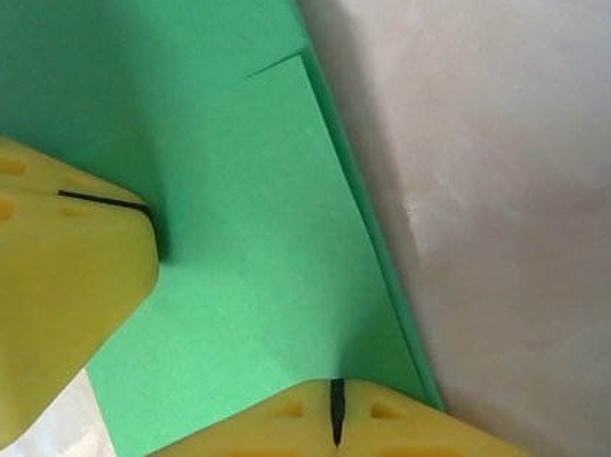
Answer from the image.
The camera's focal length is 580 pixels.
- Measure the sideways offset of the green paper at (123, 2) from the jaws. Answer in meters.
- It's 0.037 meters left.
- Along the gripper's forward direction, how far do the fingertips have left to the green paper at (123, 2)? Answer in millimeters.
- The green paper at (123, 2): 35 millimeters.
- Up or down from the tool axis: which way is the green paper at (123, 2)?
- Move up.
